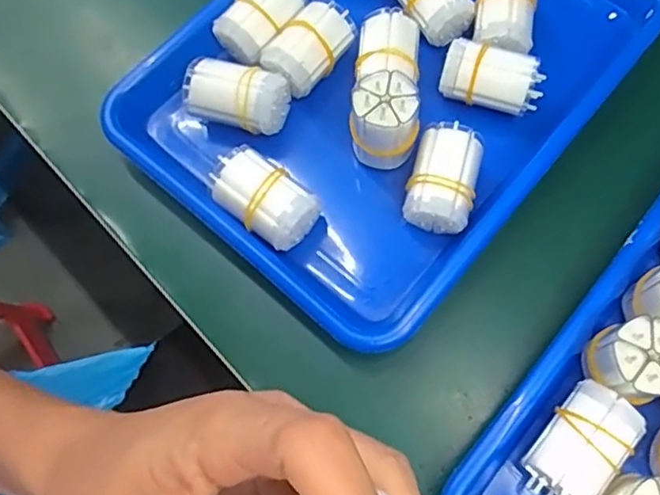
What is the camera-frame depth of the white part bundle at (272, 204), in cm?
37.4
